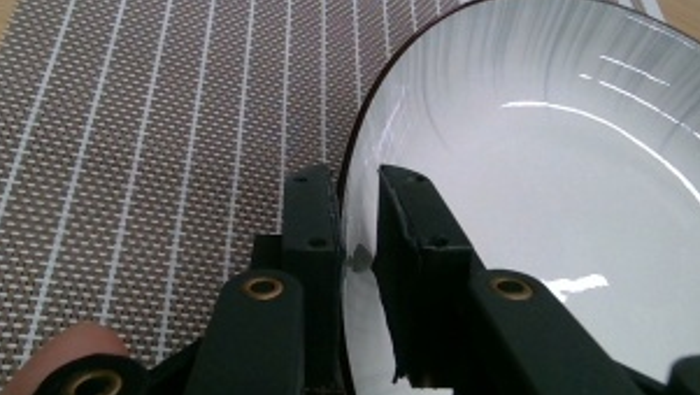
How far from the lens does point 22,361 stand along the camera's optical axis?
0.311ft

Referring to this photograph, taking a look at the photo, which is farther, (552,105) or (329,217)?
(552,105)

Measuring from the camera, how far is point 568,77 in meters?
0.182

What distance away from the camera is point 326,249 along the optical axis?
0.076 m

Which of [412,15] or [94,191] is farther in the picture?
[412,15]

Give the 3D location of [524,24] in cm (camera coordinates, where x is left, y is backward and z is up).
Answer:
(-5.7, -16.9, 5.7)

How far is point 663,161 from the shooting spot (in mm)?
190

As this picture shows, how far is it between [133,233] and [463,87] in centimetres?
10.9

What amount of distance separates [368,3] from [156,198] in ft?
0.372

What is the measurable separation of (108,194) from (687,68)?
19.1 centimetres

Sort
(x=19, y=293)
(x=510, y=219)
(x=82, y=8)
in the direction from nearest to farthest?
(x=19, y=293)
(x=82, y=8)
(x=510, y=219)

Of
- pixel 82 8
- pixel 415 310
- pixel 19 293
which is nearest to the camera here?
pixel 415 310

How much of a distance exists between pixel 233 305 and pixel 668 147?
0.181 m

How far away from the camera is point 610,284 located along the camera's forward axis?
0.559 feet

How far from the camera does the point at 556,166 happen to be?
0.585ft

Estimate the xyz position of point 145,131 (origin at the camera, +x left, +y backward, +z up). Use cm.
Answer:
(5.3, -12.7, 1.7)

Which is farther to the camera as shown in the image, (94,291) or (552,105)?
(552,105)

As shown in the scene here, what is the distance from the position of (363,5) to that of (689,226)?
0.463 ft

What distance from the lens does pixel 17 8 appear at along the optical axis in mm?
124

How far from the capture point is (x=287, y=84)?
0.154 m

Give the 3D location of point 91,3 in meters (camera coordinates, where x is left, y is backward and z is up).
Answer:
(0.073, -0.135, 0.055)

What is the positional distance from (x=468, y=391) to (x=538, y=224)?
10.7 cm

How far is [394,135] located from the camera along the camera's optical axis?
0.442 ft
